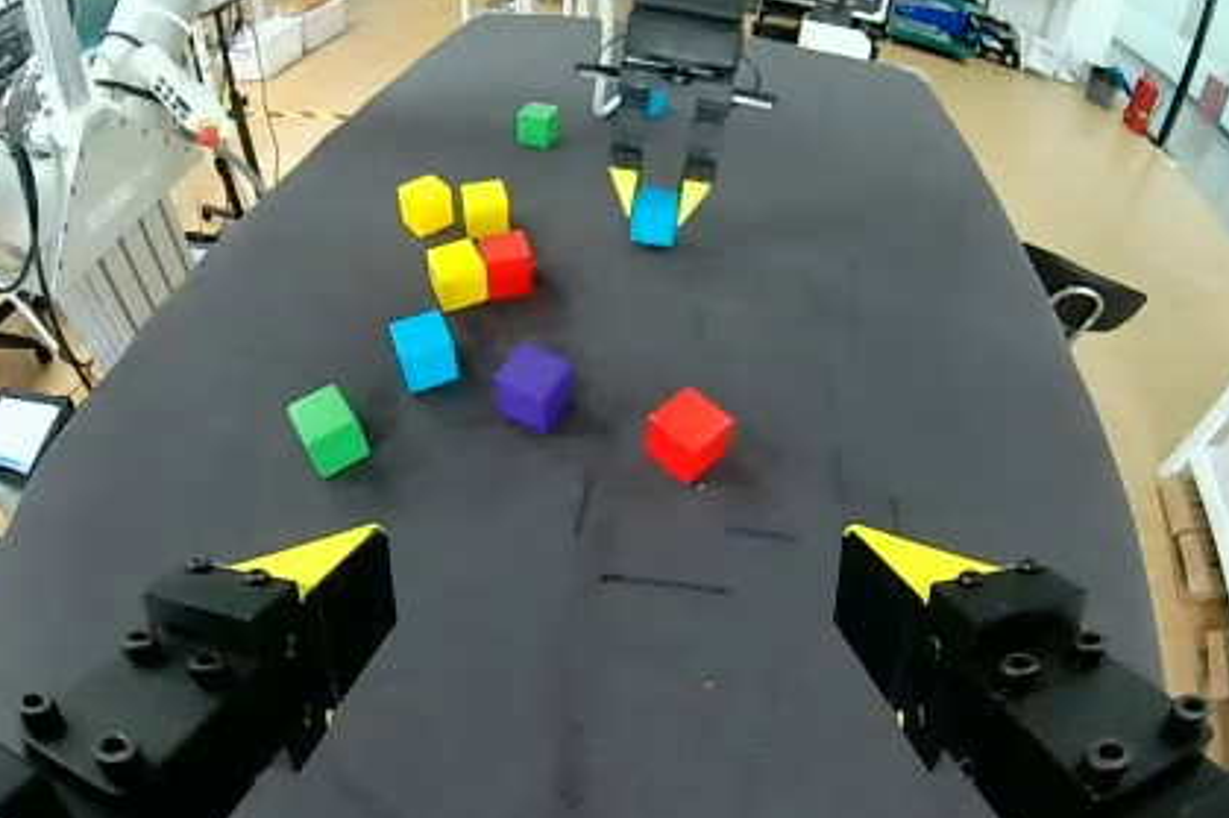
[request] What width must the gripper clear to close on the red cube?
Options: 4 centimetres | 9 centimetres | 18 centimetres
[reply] 4 centimetres
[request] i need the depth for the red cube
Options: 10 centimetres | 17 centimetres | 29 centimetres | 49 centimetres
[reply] 29 centimetres
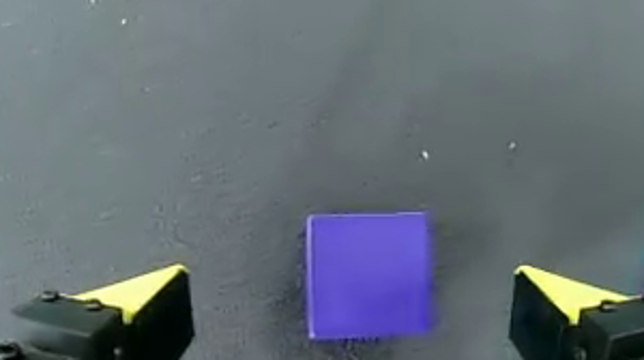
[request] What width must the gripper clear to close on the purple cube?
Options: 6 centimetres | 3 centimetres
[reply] 3 centimetres
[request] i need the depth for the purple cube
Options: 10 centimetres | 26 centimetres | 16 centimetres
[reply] 10 centimetres
